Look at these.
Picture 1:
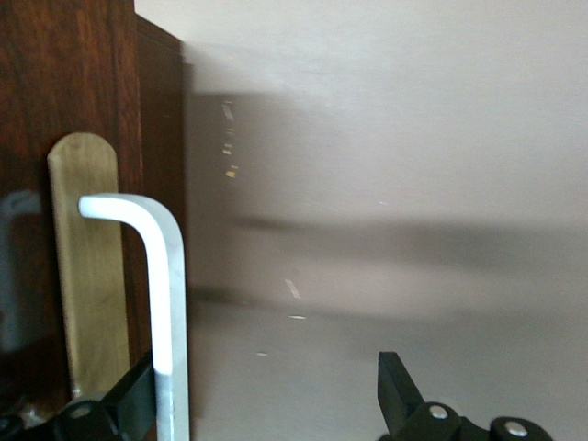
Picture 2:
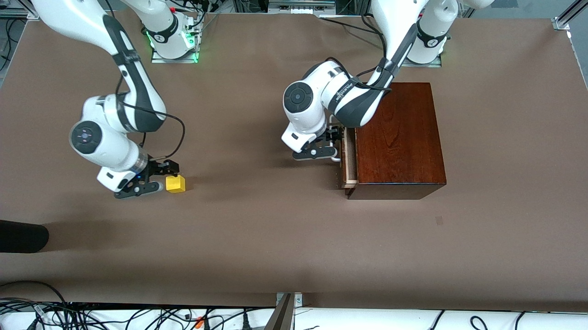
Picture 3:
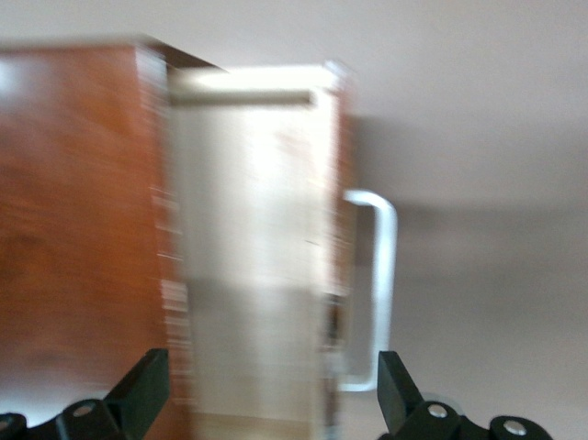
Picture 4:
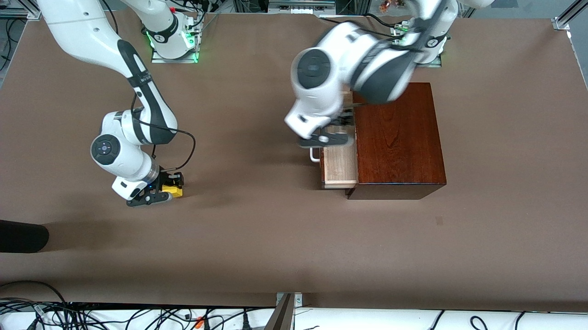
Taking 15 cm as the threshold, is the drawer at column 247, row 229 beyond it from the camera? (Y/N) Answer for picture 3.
Y
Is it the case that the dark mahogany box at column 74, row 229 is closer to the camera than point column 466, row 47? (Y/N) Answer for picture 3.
Y
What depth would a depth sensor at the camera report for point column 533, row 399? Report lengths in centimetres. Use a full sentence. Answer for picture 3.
The depth of point column 533, row 399 is 43.5 cm.
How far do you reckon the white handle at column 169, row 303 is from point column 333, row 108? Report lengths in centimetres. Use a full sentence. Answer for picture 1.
A straight line from the white handle at column 169, row 303 to point column 333, row 108 would be 17.6 cm long.
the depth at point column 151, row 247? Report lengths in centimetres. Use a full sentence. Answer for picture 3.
The range from the camera to point column 151, row 247 is 22.1 cm.
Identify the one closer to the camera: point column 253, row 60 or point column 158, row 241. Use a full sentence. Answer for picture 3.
Between point column 253, row 60 and point column 158, row 241, the one more in the foreground is point column 158, row 241.
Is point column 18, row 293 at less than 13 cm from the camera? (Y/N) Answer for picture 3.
N
